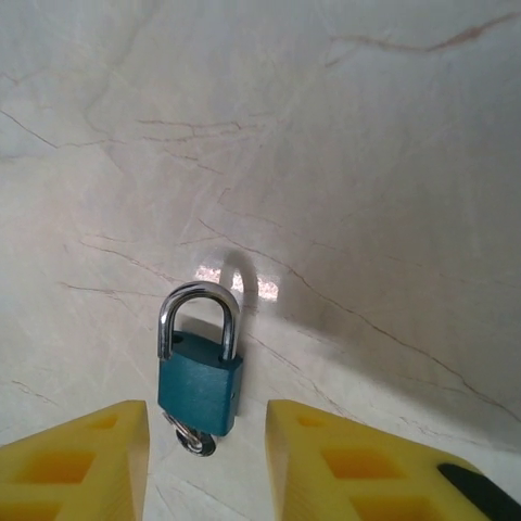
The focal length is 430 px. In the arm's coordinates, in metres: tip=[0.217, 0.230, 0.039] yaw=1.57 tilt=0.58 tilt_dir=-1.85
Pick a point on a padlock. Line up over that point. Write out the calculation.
Padlock: at (200, 375)
Where the gripper would land: (263, 360)
Offset right in the picture ~ -0.014 m
Offset up in the picture ~ -0.004 m
Picture right, in the arm's axes = (cos(yaw), sin(yaw)) = (cos(1.57), sin(1.57)) = (0.001, 1.000)
Picture up, in the arm's axes = (-sin(yaw), cos(yaw)) = (-1.000, 0.001)
Move = offset right * picture right + offset up * picture up = -0.014 * (0.001, 1.000) + (-0.004) * (-1.000, 0.001) = (0.004, -0.014) m
Target = tip + move = (0.217, 0.230) + (0.004, -0.014) = (0.221, 0.216) m
Distance to move = sqrt(0.004**2 + (-0.014)**2) = 0.015 m
Lined up already (within 0.02 m)? 0.015 < 0.02, so yes
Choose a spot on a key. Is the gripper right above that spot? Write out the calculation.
Key: at (194, 441)
Where the gripper would land: (263, 360)
Offset right in the picture ~ -0.019 m
Offset up in the picture ~ -0.031 m
Picture right, in the arm's axes = (cos(yaw), sin(yaw)) = (cos(1.57), sin(1.57)) = (0.001, 1.000)
Picture up, in the arm's axes = (-sin(yaw), cos(yaw)) = (-1.000, 0.001)
Move = offset right * picture right + offset up * picture up = -0.019 * (0.001, 1.000) + (-0.031) * (-1.000, 0.001) = (0.031, -0.019) m
Target = tip + move = (0.217, 0.230) + (0.031, -0.019) = (0.248, 0.211) m
Distance to move = sqrt(0.031**2 + (-0.019)**2) = 0.036 m
Lined up (within 0.02 m)? 0.036 >= 0.02, so no
